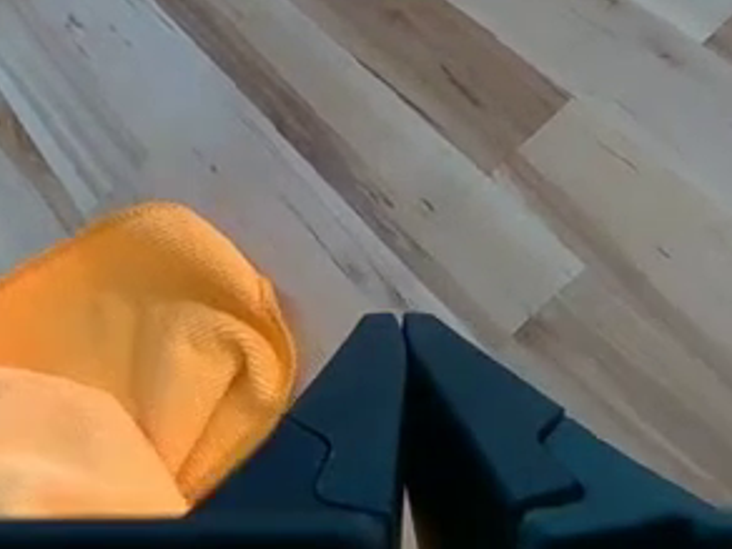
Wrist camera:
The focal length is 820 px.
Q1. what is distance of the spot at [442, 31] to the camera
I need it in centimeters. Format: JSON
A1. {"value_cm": 32.7}

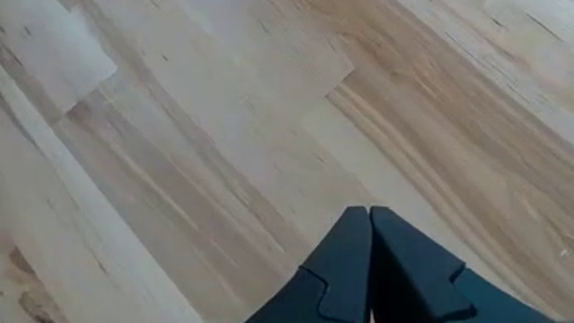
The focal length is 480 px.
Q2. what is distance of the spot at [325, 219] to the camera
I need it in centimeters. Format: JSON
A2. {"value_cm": 20.9}

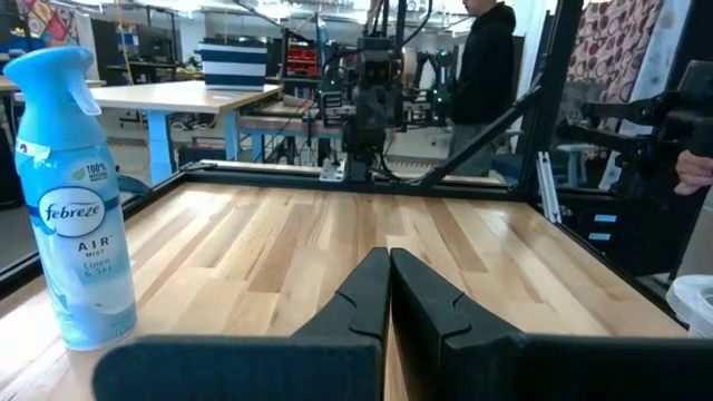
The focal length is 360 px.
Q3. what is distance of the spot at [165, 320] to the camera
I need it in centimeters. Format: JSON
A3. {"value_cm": 35.6}

